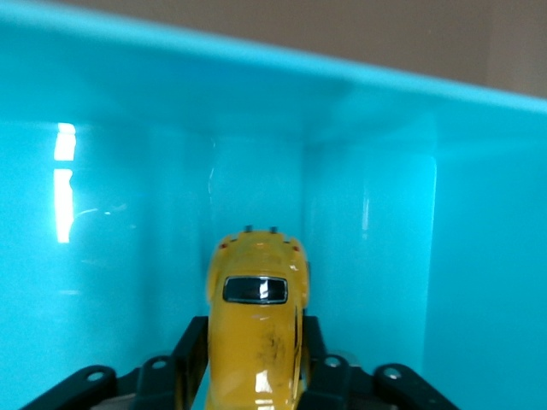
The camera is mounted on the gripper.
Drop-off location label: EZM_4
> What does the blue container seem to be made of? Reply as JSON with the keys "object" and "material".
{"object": "blue container", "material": "plastic"}
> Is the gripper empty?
No, it's holding something.
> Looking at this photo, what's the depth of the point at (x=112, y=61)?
Around 3.4in
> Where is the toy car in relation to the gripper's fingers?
The toy car is between the gripper's two black fingers.
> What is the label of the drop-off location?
EZM_4
